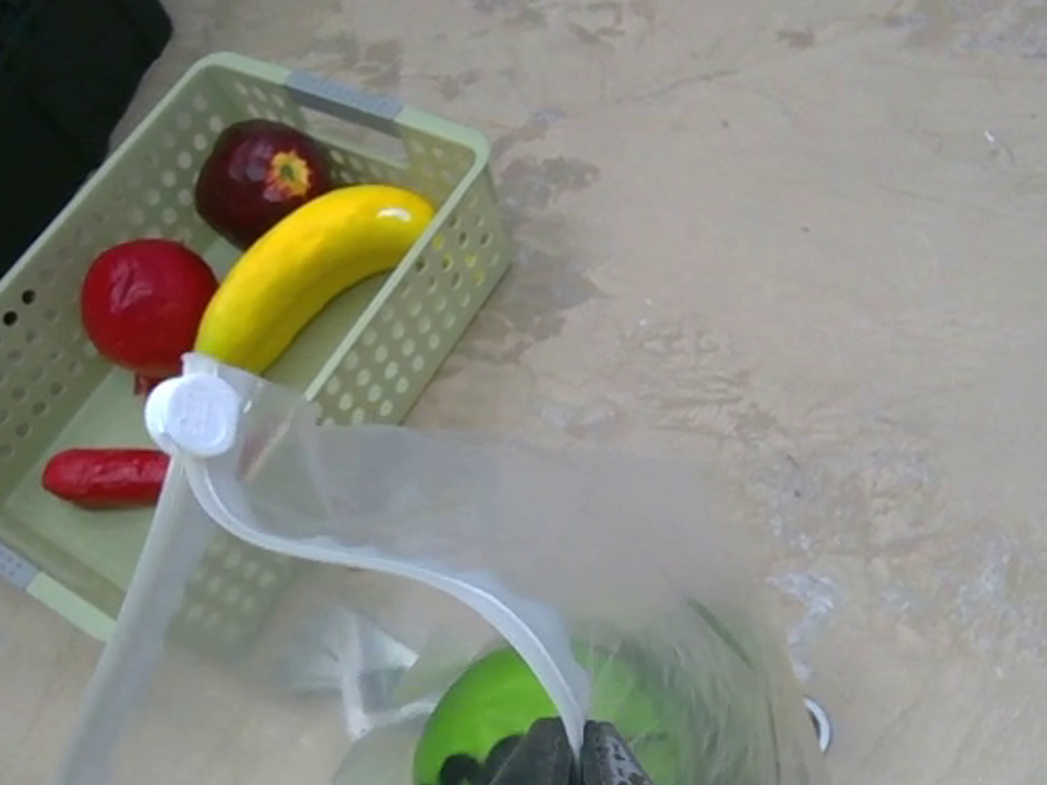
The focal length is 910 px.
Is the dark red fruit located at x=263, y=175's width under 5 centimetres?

no

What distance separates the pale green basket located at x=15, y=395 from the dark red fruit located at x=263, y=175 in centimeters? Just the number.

17.8

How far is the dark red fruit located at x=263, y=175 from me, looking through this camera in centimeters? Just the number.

48.3

